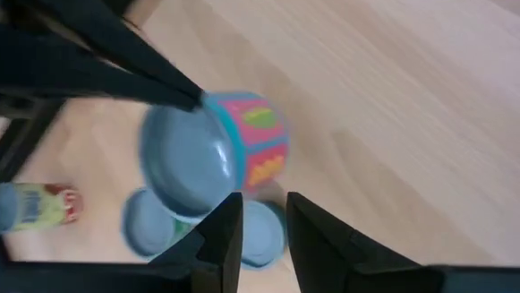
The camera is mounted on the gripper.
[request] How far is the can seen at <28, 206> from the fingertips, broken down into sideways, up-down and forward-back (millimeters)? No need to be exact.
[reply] left 274 millimeters, down 133 millimeters, forward 221 millimeters
